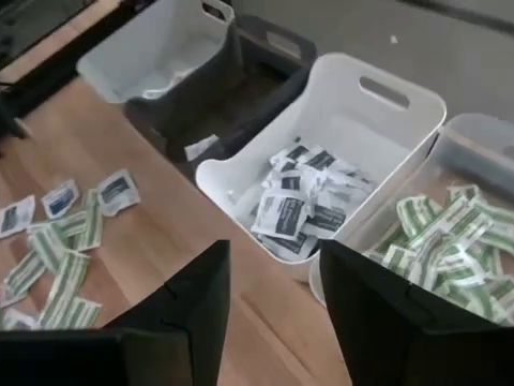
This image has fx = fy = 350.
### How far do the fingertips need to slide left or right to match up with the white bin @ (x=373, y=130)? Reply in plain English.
13 cm to the right, roughly.

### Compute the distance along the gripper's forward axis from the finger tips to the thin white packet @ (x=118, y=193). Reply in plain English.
Estimated 30 cm.

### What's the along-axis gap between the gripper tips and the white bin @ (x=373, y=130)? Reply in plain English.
The white bin @ (x=373, y=130) is 28 cm ahead.

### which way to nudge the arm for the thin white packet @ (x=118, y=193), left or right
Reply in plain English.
Left!

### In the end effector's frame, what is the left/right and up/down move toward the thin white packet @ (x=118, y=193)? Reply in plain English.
It's 17 cm to the left and 10 cm down in the gripper's frame.

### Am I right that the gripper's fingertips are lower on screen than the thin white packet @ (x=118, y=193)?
Yes.

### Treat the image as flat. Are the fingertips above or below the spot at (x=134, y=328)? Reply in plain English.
The fingertips appear above the spot at (x=134, y=328) in the image.

